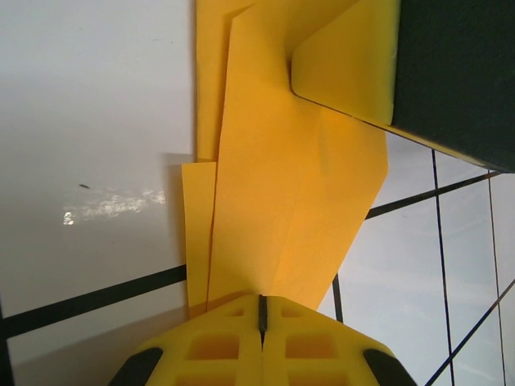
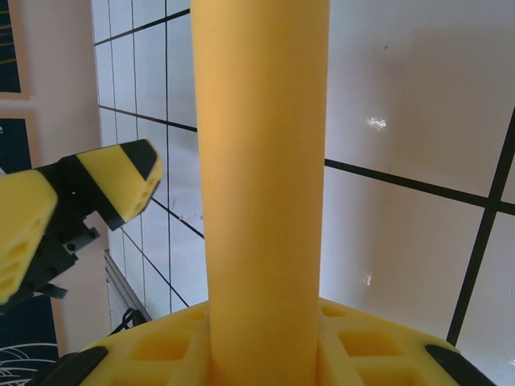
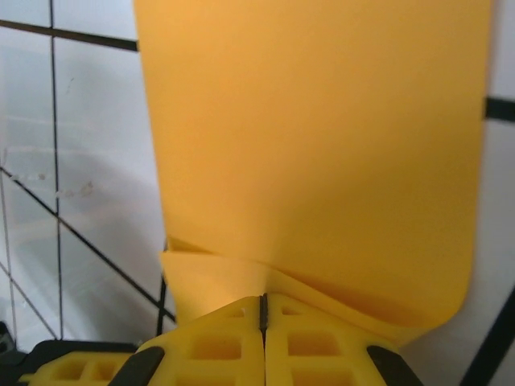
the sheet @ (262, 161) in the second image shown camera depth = 50mm
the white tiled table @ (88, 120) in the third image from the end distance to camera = 71mm
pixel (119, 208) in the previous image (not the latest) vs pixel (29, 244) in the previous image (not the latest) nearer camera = Pixel (29, 244) in the previous image (not the latest)
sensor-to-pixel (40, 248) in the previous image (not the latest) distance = 196mm
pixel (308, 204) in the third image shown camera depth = 82mm
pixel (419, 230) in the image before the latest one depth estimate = 141mm
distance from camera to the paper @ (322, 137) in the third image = 76mm
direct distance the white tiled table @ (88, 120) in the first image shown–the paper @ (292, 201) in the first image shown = 64mm
